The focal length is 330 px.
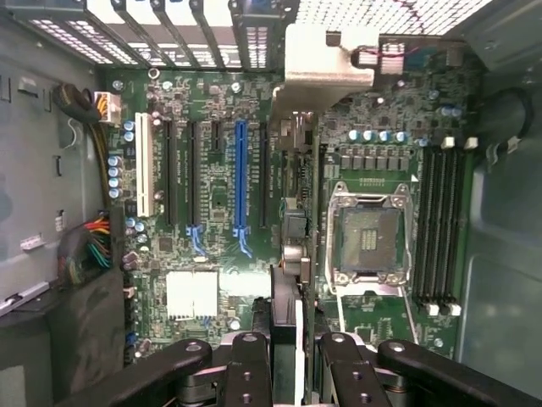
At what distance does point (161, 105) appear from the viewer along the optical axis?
0.28 metres

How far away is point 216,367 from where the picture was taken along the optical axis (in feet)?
0.31

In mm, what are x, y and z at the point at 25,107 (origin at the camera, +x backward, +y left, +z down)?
(-198, 146, -60)

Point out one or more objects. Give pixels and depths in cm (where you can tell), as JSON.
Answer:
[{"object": "CPU socket", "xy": [368, 236], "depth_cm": 29.8}, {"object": "gpu", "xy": [306, 211]}, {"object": "green motherboard", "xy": [220, 262], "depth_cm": 29.8}]

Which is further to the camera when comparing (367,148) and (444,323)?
(444,323)

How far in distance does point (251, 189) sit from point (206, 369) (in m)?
0.20

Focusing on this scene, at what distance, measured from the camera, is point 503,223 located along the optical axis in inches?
10.14

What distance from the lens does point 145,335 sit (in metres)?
0.30

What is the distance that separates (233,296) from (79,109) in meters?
0.19

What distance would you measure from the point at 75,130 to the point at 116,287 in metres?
0.12

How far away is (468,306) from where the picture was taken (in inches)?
11.75

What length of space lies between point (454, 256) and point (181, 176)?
9.97 inches

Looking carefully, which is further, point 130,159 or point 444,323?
point 444,323

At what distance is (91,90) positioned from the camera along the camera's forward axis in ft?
0.89

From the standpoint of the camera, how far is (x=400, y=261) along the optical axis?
0.987ft

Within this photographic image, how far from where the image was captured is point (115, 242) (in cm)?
27.6

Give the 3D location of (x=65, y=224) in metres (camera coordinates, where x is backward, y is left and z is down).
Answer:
(-0.240, 0.149, 0.012)
